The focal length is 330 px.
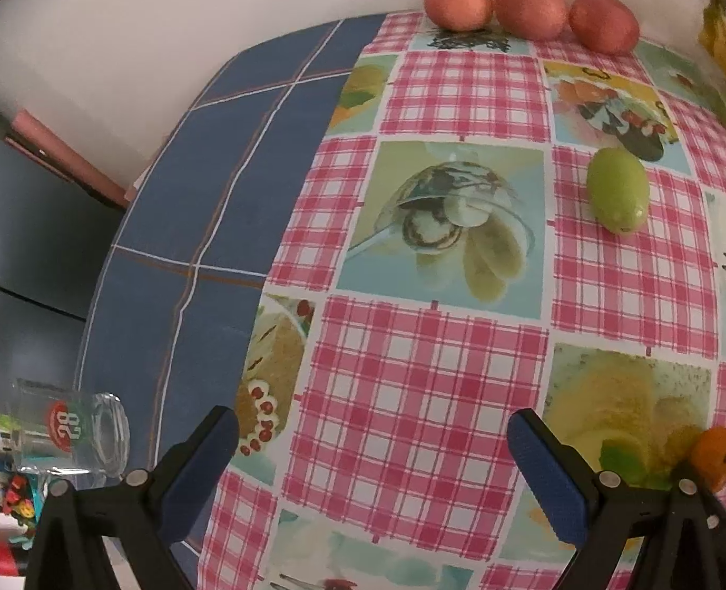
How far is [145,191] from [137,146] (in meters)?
0.641

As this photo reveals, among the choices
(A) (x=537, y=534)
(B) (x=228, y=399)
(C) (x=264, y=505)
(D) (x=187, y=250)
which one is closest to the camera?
(A) (x=537, y=534)

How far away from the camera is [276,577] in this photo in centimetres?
13.6

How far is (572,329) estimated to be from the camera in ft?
0.445

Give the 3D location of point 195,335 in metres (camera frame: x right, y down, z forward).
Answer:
(-0.123, 0.028, 0.213)

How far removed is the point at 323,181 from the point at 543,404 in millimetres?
194

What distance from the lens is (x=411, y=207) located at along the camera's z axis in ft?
0.615

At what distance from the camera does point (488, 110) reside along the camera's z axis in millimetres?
190

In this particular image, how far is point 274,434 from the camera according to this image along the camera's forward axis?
6.67 inches

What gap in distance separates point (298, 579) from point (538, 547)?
135 mm

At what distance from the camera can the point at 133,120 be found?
59.2 centimetres

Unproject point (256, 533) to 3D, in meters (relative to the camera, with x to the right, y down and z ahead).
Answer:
(-0.066, 0.144, 0.151)

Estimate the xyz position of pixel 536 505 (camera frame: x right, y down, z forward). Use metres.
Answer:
(0.083, 0.099, 0.114)

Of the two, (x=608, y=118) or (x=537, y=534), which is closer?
(x=537, y=534)

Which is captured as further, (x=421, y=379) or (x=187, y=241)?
(x=187, y=241)

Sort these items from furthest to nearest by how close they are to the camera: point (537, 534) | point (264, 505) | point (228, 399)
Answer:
1. point (228, 399)
2. point (264, 505)
3. point (537, 534)

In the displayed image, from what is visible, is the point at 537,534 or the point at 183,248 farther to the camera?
the point at 183,248

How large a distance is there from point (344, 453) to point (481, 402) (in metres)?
0.074

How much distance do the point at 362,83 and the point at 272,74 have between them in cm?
15.4

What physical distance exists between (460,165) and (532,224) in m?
0.059

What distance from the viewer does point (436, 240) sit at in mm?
175

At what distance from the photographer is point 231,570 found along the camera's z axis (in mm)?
144

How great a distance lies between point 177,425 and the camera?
19.5cm
